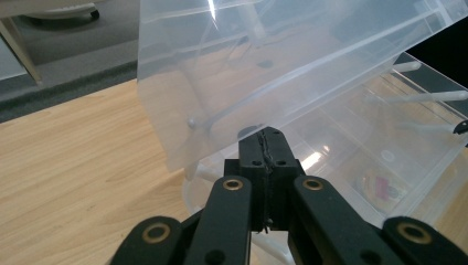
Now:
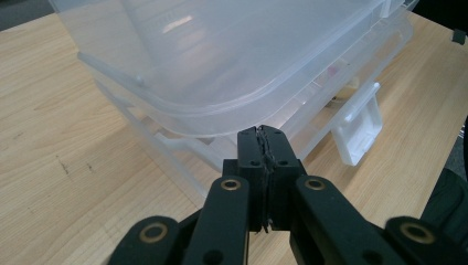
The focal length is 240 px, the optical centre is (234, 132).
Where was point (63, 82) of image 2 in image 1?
[132, 155]
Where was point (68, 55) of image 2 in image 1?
[139, 127]
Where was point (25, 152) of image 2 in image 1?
[95, 227]
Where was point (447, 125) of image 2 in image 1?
out of view
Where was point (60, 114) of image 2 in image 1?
[127, 189]
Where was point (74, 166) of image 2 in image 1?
hidden
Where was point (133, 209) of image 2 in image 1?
out of view
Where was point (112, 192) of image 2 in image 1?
out of view
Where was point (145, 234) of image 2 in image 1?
on the gripper
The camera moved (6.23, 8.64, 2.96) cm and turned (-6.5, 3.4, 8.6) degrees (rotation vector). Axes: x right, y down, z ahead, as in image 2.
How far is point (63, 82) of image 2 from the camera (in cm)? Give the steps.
Same point in image 1: (132, 155)
Lens distortion: small
With the camera's turn undone = (132, 155) rotated by (6.5, -3.4, -8.6) degrees = (118, 144)
Disparity in y = 144 − 82 = 62 px
Pixels from centre = 144 − 132 = 12 px
Depth = (focal length × move down − pixels from centre × move ahead) / disparity = (240 × 8.64 − 12 × 2.96) / 62 = (2073.6 − 35.52) / 62 = 2038.08 / 62 = 32.9 cm
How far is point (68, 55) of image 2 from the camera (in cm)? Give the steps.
Same point in image 1: (139, 127)
Lens distortion: small
With the camera's turn undone = (139, 127) rotated by (6.5, -3.4, -8.6) degrees = (120, 115)
Disparity in y = 115 − 55 = 60 px
Pixels from centre = 115 − 132 = -17 px
Depth = (focal length × move down − pixels from centre × move ahead) / disparity = (240 × 8.64 − (-17) × 2.96) / 60 = (2073.6 − (-50.32)) / 60 = 2123.92 / 60 = 35.4 cm
